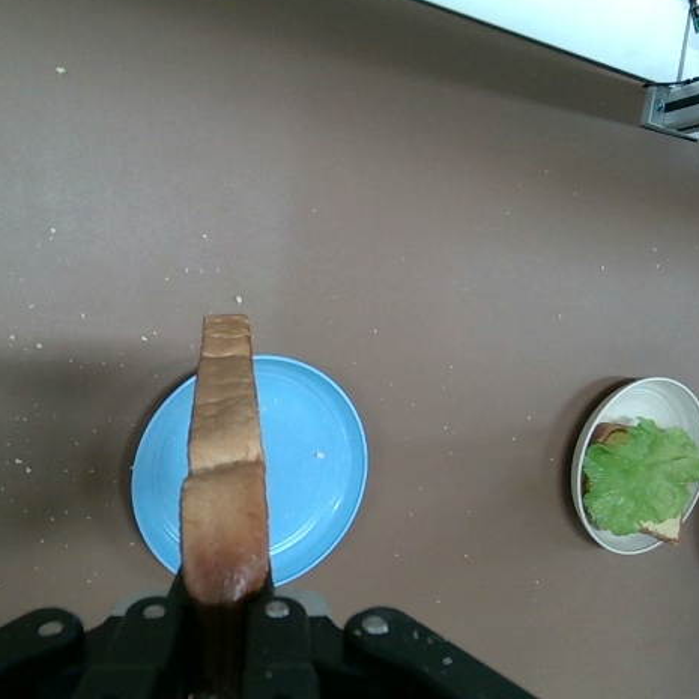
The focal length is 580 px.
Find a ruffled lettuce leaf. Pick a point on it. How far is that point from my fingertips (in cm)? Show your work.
Where the fingertips would meet: pixel (228, 564), depth ≈ 16.4 cm
Ruffled lettuce leaf: pixel (639, 474), depth ≈ 60.8 cm
Ahead = object depth - fingertip depth = 60.8 - 16.4 = 44.4 cm
Right of the fingertips ≈ 40.5 cm
Down from the fingertips ≈ 7.4 cm
Total distance = √(ahead² + right² + down²) = √(44.4² + 40.5² + 7.4²) = 60.6 cm
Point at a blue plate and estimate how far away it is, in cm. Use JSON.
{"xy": [314, 439], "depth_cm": 50.0}
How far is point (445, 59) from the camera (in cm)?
50.9
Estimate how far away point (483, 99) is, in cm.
52.7
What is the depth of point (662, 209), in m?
0.621
